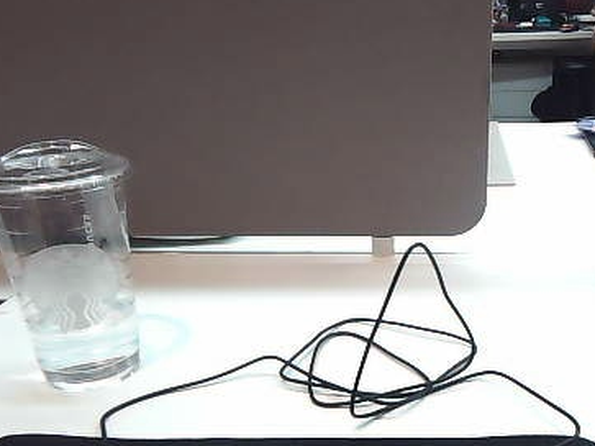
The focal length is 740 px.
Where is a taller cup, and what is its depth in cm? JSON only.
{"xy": [51, 194], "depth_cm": 44.3}
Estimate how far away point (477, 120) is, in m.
0.665
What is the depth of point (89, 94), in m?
0.682
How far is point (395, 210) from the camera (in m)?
0.712
